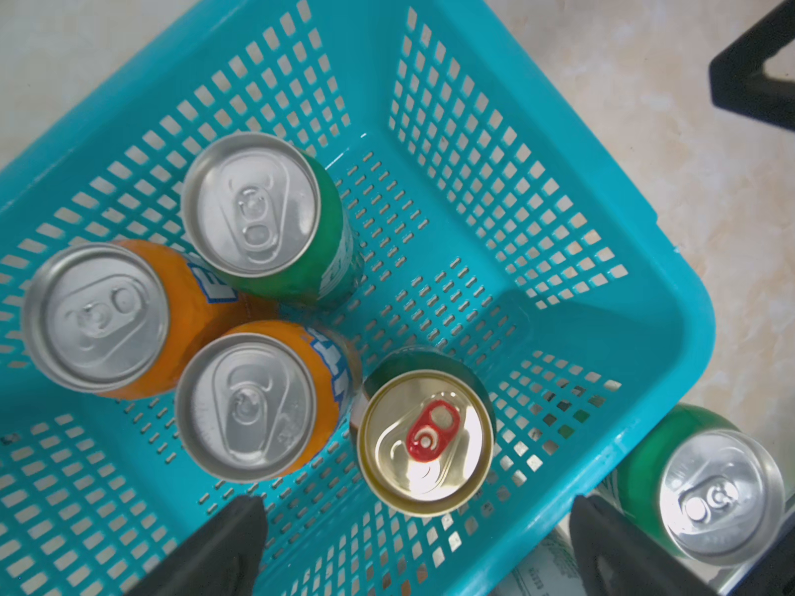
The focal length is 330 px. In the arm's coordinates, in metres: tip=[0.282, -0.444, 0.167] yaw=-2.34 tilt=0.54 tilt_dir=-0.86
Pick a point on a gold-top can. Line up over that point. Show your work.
Gold-top can: at (427, 440)
Where the gripper would land: (403, 461)
Gap right in the picture ≈ 0.009 m
Gap up in the picture ≈ 0.007 m
Picture right, in the arm's axes = (cos(yaw), sin(yaw)) = (cos(-2.34), sin(-2.34)) = (-0.696, -0.718)
Picture up, in the arm's axes = (-sin(yaw), cos(yaw)) = (0.718, -0.696)
Move = gap right * picture right + gap up * picture up = 0.009 * (-0.696, -0.718) + 0.007 * (0.718, -0.696) = (-0.001, -0.011) m
Target = tip + move = (0.282, -0.444) + (-0.001, -0.011) = (0.281, -0.455) m
Length of the move = sqrt((-0.001)^2 + (-0.011)^2) = 0.011 m
Lined up before moving (within 0.02 m)? 0.011 < 0.02, so yes
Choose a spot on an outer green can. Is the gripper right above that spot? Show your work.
Outer green can: at (720, 497)
Where the gripper would land: (403, 461)
Gap right in the picture ≈ 0.132 m
Gap up in the picture ≈ -0.018 m
Picture right, in the arm's axes = (cos(yaw), sin(yaw)) = (cos(-2.34), sin(-2.34)) = (-0.696, -0.718)
Picture up, in the arm's axes = (-sin(yaw), cos(yaw)) = (0.718, -0.696)
Move = gap right * picture right + gap up * picture up = 0.132 * (-0.696, -0.718) + (-0.018) * (0.718, -0.696) = (-0.105, -0.082) m
Target = tip + move = (0.282, -0.444) + (-0.105, -0.082) = (0.177, -0.526) m
Length of the move = sqrt((-0.105)^2 + (-0.082)^2) = 0.133 m
Lined up (within 0.02 m)? 0.133 >= 0.02, so no
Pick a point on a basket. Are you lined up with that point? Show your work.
Basket: at (668, 309)
Where the gripper would land: (403, 461)
Gap right in the picture ≈ 0.120 m
Gap up in the picture ≈ 0.056 m
Picture right, in the arm's axes = (cos(yaw), sin(yaw)) = (cos(-2.34), sin(-2.34)) = (-0.696, -0.718)
Picture up, in the arm's axes = (-sin(yaw), cos(yaw)) = (0.718, -0.696)
Move = gap right * picture right + gap up * picture up = 0.120 * (-0.696, -0.718) + 0.056 * (0.718, -0.696) = (-0.043, -0.125) m
Target = tip + move = (0.282, -0.444) + (-0.043, -0.125) = (0.239, -0.569) m
Length of the move = sqrt((-0.043)^2 + (-0.125)^2) = 0.132 m
Lined up (within 0.02 m)? 0.132 >= 0.02, so no
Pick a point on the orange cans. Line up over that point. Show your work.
Orange cans: at (248, 408)
Where the gripper would land: (403, 461)
Gap right in the picture ≈ -0.059 m
Gap up in the picture ≈ 0.019 m
Picture right, in the arm's axes = (cos(yaw), sin(yaw)) = (cos(-2.34), sin(-2.34)) = (-0.696, -0.718)
Picture up, in the arm's axes = (-sin(yaw), cos(yaw)) = (0.718, -0.696)
Move = gap right * picture right + gap up * picture up = -0.059 * (-0.696, -0.718) + 0.019 * (0.718, -0.696) = (0.055, 0.029) m
Target = tip + move = (0.282, -0.444) + (0.055, 0.029) = (0.337, -0.415) m
Length of the move = sqrt(0.055^2 + 0.029^2) = 0.062 m
Lined up before moving (within 0.02 m)? 0.062 >= 0.02, so no
